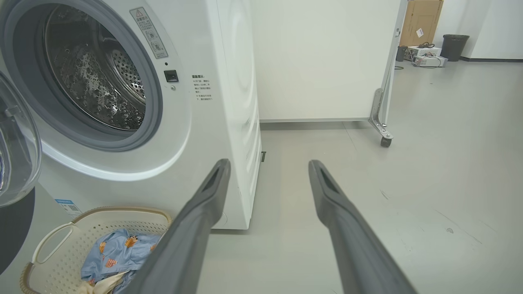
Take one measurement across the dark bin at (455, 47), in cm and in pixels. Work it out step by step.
Real span ≈ 22.0 cm
Edge pixels: (442, 46), (463, 49)
Span in pixels = √((463 - 442)² + (49 - 46)²) = 21 px
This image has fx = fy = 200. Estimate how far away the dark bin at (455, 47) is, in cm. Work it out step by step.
Distance from the camera = focal length · real span / span in pixels = 200 · 22.0 / 21 = 209.5 cm
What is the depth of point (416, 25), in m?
2.201
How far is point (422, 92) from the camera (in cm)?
143.3
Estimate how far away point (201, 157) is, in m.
0.423
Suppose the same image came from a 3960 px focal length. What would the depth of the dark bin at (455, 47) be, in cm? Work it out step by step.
Distance from the camera = focal length · real span / span in pixels = 3960 · 22.0 / 21 = 4148.6 cm
